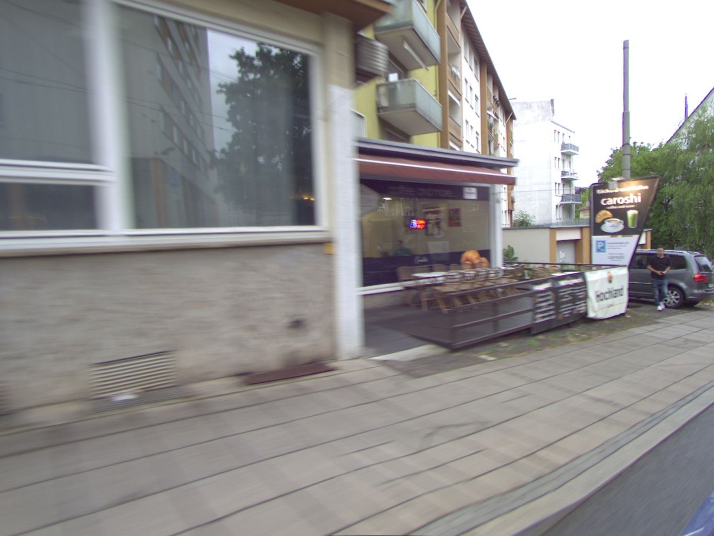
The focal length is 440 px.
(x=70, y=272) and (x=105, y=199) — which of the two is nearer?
(x=70, y=272)

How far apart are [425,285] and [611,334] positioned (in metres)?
3.64

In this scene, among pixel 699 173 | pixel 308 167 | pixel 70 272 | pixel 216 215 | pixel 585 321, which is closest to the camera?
pixel 70 272

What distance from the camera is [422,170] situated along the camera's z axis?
861cm

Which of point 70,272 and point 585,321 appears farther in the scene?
point 585,321

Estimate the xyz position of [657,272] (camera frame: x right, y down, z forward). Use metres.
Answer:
(8.25, 0.13, 11.74)

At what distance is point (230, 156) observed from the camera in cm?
530

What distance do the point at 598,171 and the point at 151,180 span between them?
65050mm

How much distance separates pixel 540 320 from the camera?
7466mm

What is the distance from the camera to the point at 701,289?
12.0 metres

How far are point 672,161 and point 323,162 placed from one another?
3832cm

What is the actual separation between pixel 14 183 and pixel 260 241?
227 centimetres

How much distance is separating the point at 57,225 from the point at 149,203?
83 centimetres

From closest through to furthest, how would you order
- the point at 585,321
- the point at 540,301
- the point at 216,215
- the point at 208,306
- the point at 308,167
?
the point at 208,306, the point at 216,215, the point at 308,167, the point at 540,301, the point at 585,321

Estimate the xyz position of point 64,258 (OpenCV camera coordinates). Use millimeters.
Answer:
(-2607, -84, 4096)

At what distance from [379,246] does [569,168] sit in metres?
58.0

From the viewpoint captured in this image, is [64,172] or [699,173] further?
[699,173]

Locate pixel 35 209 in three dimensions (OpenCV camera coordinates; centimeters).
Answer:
(-302, -53, 432)

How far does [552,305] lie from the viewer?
771 cm

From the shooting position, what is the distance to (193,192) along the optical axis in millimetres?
5161

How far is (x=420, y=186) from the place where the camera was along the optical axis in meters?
10.3

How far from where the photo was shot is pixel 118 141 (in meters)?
4.64

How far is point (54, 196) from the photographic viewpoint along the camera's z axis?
436 centimetres
